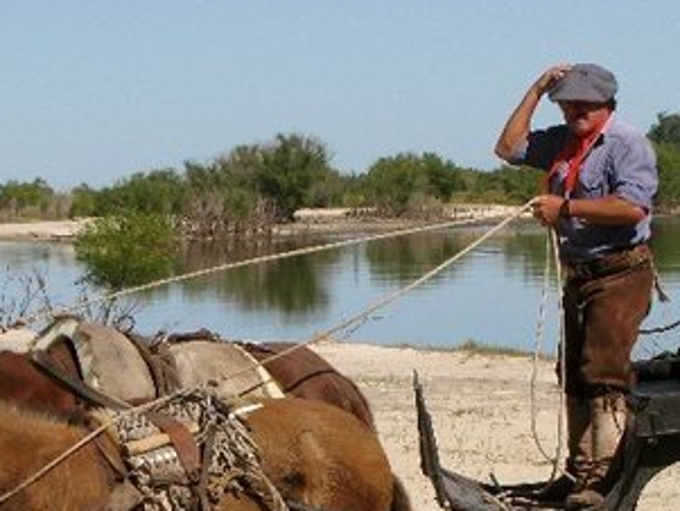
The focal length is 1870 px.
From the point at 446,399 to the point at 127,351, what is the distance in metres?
15.2

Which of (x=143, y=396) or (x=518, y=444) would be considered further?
(x=518, y=444)

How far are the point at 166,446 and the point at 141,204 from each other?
5476cm

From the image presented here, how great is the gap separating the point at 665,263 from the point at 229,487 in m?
42.1

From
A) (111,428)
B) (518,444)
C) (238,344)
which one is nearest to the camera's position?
(111,428)

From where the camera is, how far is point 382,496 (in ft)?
26.9

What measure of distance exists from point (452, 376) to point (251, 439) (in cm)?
1952

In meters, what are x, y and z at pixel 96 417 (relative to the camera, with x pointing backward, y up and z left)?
(-7.80, -0.67, 1.02)

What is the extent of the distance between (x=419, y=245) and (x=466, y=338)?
39.3 meters

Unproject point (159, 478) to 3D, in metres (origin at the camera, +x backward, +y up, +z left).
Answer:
(-7.51, -0.90, 0.73)

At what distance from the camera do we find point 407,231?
844 cm

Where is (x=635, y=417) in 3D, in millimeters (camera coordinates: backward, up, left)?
(-7983, -689, -1262)

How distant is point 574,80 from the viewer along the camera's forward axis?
27.7 ft

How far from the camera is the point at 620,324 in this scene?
8359 mm

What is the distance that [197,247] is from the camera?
75.7 m

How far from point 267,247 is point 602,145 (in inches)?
2657

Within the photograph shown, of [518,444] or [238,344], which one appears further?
[518,444]

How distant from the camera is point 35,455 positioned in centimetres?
738

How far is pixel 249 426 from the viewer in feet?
26.1

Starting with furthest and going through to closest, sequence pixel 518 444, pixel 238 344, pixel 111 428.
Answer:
pixel 518 444 > pixel 238 344 > pixel 111 428

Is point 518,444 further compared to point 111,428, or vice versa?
point 518,444

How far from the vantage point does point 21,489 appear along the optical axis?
7263 millimetres

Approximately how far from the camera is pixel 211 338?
9.49 meters
